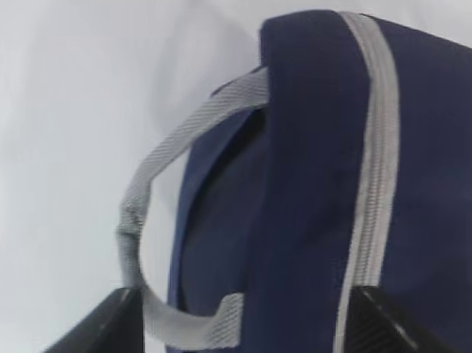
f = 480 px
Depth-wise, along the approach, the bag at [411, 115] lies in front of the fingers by 4.4 in.
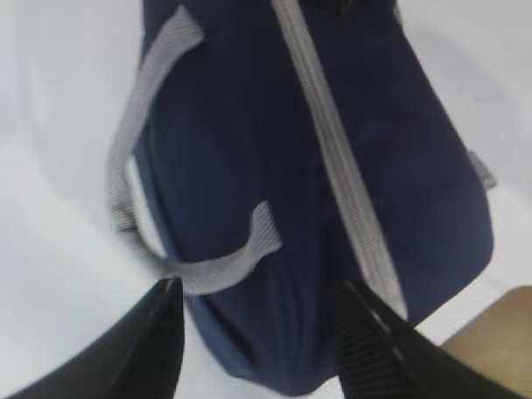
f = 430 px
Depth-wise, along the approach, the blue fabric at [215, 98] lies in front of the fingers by 4.4 in.
